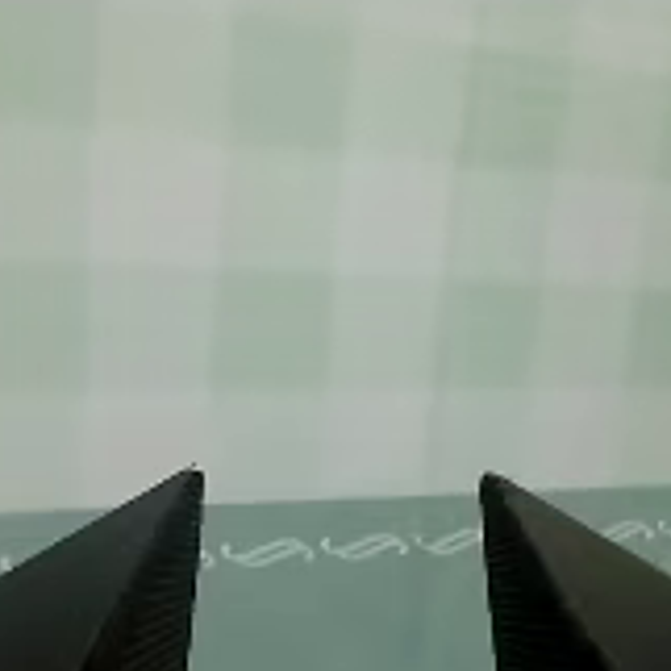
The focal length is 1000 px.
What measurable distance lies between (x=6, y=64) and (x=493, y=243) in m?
0.164

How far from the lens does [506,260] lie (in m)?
0.346

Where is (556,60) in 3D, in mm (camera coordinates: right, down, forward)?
(75, -93, 339)

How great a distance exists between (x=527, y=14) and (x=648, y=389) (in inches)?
5.71

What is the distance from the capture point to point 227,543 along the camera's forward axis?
13.10 inches

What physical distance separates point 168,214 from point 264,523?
4.23 inches

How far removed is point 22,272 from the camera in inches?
11.64

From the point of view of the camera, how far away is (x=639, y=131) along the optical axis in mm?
354

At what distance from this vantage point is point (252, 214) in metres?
0.315

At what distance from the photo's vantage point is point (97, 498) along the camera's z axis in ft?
1.035

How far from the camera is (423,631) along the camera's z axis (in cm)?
36.4

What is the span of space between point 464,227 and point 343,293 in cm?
4.8

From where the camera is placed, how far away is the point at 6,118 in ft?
0.939

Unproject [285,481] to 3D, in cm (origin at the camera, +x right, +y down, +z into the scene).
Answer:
(-1.7, 4.9, 33.5)

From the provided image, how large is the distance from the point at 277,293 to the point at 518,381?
0.096m

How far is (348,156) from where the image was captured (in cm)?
32.1

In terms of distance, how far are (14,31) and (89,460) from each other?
0.128 metres

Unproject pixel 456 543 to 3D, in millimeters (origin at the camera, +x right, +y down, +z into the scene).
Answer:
(44, 76, 362)
